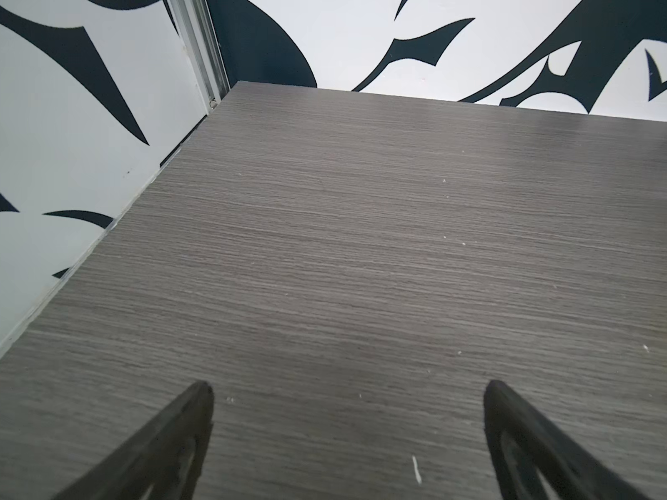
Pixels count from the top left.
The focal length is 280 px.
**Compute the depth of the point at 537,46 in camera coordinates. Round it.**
34 cm

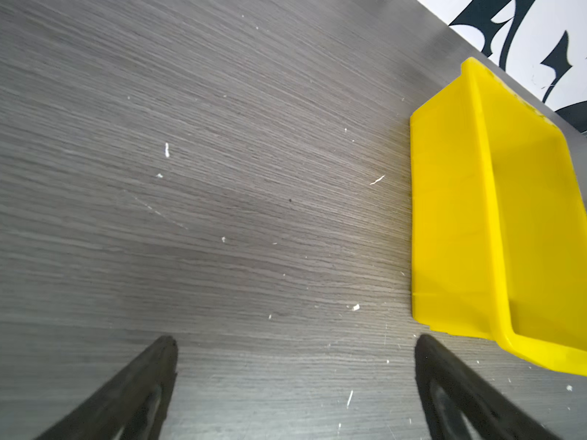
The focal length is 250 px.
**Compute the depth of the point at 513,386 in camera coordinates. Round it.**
27 cm

